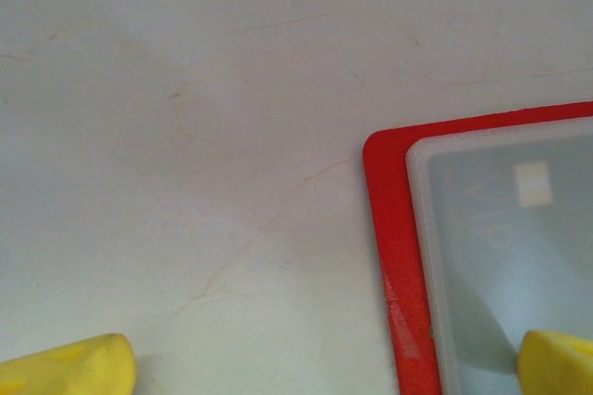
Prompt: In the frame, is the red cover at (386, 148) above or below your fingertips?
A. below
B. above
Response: B

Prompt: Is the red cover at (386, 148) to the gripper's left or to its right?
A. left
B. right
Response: B

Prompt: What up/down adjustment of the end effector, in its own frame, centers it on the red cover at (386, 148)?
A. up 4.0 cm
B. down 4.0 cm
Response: A

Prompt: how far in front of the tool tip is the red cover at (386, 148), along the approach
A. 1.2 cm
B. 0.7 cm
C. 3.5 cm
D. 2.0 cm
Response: C

